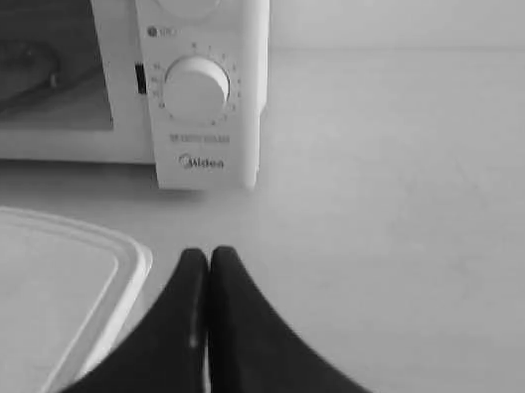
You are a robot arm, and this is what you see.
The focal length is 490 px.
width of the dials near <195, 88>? ~4.3 cm
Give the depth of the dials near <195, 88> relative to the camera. ~33.2 cm
